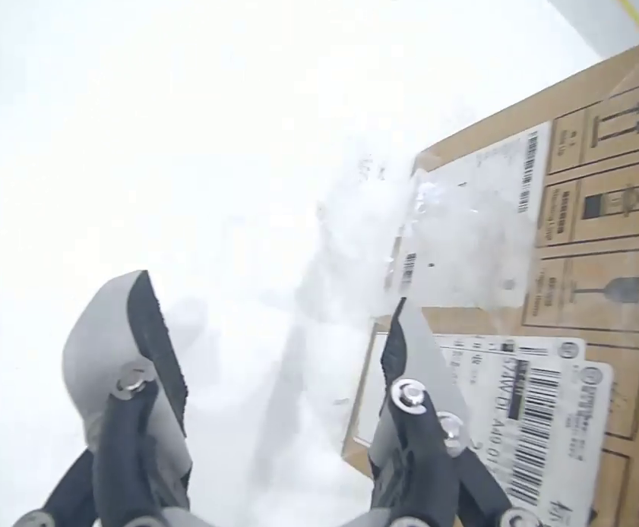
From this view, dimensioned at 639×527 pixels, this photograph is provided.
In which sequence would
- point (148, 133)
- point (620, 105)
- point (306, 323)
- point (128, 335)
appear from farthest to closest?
point (306, 323) > point (148, 133) > point (620, 105) > point (128, 335)

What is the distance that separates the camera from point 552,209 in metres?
0.181

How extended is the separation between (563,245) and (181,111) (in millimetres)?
207

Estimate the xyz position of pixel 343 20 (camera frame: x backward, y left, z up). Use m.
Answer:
(-0.275, -0.016, 0.173)

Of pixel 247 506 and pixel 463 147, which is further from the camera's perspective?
pixel 463 147

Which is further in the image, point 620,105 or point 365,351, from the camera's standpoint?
point 365,351

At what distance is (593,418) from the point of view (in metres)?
0.134

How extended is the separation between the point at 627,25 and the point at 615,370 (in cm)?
277.0

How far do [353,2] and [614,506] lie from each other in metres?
0.326

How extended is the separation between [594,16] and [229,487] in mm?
2511

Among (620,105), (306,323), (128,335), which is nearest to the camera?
(128,335)

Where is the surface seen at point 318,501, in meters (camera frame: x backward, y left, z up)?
(-0.229, -0.001, -0.160)

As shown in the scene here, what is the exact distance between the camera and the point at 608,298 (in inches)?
5.77

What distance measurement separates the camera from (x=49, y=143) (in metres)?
0.173

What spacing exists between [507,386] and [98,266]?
0.682ft

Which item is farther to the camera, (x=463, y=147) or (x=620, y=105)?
(x=463, y=147)

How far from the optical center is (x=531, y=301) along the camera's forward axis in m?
0.173

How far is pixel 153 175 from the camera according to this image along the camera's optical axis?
0.198m

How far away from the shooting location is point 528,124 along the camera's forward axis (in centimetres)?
21.0

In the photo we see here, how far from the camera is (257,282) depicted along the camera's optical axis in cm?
22.3

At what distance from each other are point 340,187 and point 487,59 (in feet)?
0.689

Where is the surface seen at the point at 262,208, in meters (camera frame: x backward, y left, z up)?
(-0.230, 0.036, 0.034)

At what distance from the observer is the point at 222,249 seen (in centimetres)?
21.4
